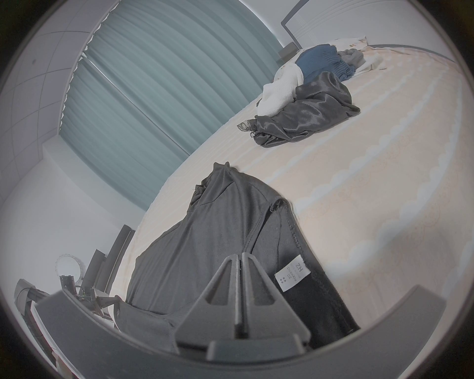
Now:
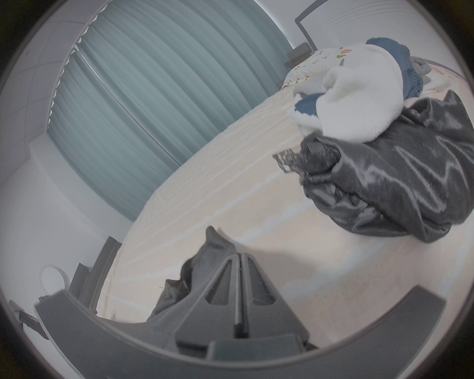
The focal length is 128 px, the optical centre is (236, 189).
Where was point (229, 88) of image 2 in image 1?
[228, 87]
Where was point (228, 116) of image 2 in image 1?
[229, 110]
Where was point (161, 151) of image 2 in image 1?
[172, 144]
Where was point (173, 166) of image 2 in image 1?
[183, 157]
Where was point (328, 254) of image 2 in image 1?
[259, 156]
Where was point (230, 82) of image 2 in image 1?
[229, 81]
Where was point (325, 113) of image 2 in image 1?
[260, 107]
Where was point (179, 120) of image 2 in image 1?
[187, 116]
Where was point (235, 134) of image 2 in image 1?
[233, 124]
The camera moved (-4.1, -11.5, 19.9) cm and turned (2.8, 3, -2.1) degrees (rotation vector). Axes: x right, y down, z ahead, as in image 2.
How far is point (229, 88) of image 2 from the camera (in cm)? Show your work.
In image 1: (228, 87)
Lens distortion: too large to triangulate
Estimated depth ≈ 100.4 cm
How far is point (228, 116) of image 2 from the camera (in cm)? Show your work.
In image 1: (229, 110)
Lens distortion: too large to triangulate
Estimated depth ≈ 116.0 cm
